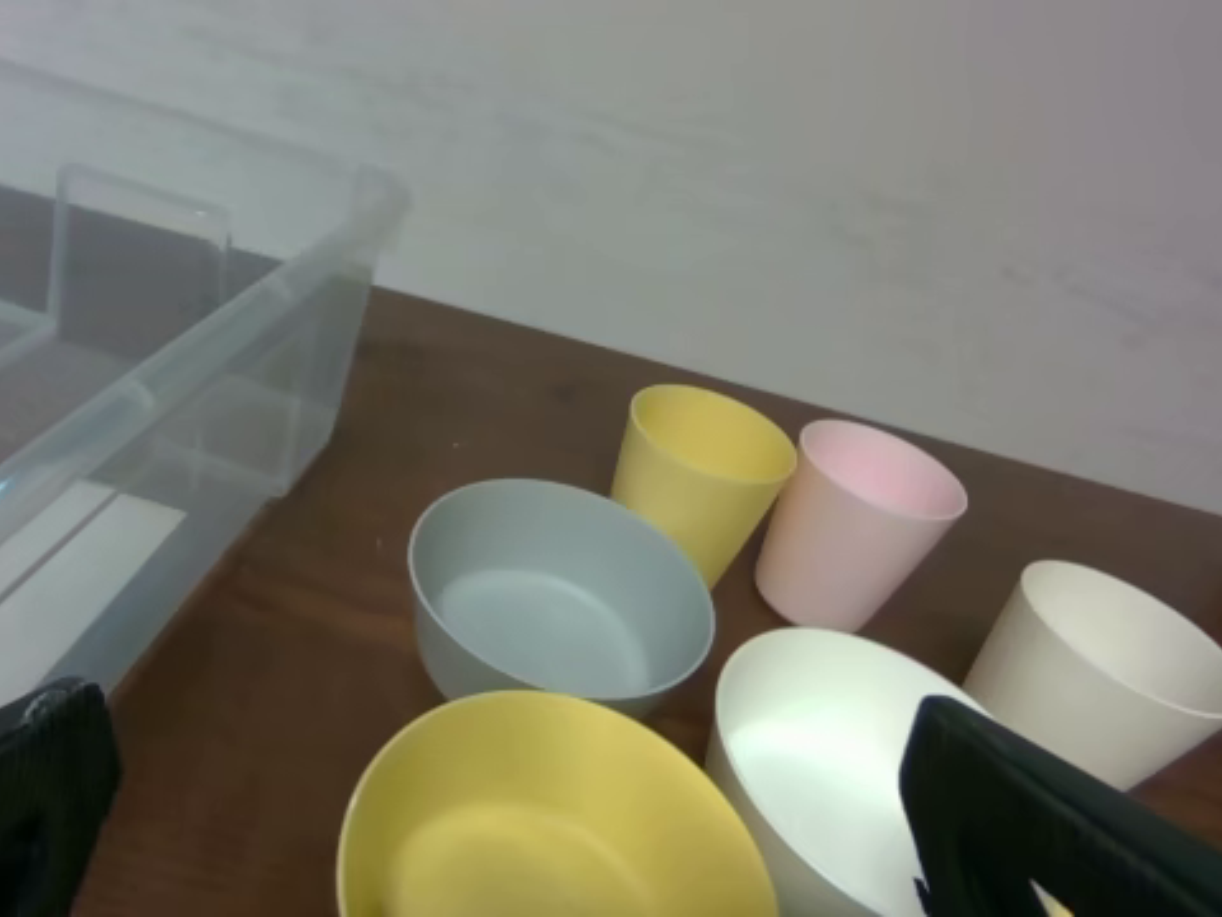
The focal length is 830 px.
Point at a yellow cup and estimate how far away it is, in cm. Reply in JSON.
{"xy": [693, 421], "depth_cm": 39.4}
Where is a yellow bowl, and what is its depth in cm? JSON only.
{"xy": [530, 811], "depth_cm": 27.1}
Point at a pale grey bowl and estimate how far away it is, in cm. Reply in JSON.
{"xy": [563, 610], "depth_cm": 36.3}
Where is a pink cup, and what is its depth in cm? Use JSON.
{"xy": [869, 508], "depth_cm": 34.4}
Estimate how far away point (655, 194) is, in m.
0.56
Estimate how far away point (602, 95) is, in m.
0.53
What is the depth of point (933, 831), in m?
0.09
